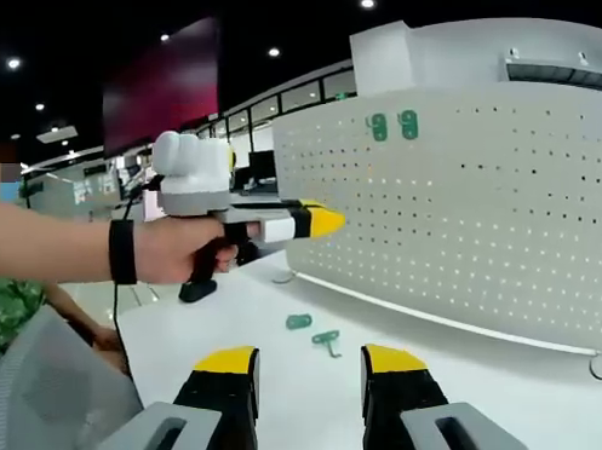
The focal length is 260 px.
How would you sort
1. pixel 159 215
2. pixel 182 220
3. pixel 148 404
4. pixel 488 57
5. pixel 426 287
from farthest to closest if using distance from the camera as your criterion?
pixel 488 57, pixel 159 215, pixel 426 287, pixel 148 404, pixel 182 220

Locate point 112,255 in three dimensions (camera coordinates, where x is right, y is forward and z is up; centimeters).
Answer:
(-17.0, 18.3, -2.7)

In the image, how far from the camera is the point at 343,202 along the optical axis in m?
0.460

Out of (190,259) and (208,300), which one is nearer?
(190,259)

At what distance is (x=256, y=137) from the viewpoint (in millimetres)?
5129

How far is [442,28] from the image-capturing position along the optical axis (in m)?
1.836

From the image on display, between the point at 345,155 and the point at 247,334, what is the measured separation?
354 mm

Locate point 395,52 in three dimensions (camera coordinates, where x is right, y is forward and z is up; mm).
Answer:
(982, 2138, 1846)

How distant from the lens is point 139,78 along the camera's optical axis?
0.654m

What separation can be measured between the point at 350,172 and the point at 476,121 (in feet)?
0.753

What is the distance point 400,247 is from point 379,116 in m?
0.213

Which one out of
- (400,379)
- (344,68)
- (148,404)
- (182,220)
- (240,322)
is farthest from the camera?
(344,68)

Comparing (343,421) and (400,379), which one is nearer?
(400,379)

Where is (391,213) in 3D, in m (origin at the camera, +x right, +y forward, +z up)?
(0.145, 0.392, 0.019)

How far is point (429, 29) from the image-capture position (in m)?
1.948

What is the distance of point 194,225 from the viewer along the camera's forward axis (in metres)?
0.213

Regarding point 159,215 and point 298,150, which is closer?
point 298,150

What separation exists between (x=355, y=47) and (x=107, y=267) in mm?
3204

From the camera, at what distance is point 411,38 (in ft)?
6.778

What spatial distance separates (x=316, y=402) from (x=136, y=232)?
27.3 cm

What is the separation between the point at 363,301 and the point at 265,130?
195.51 inches

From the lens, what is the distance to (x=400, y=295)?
417 mm

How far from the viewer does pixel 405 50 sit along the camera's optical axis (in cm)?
205.2
